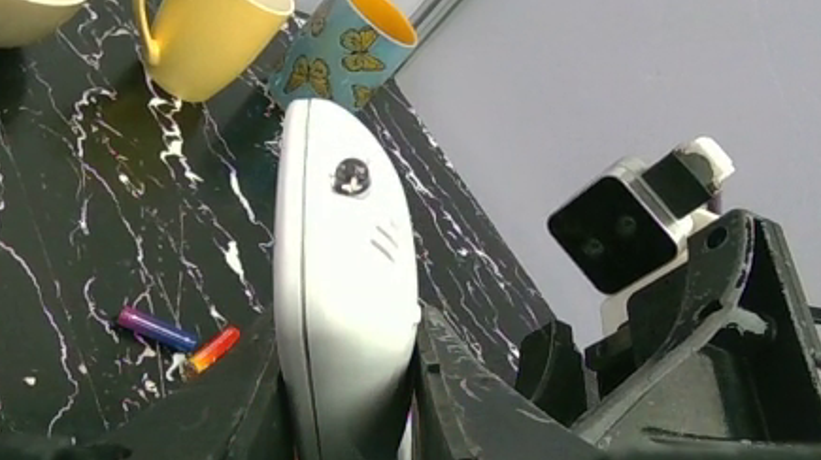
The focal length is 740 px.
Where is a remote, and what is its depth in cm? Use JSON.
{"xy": [346, 338], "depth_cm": 9.9}
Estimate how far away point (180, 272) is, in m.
0.438
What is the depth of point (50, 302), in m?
0.364
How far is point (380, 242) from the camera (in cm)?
10.1
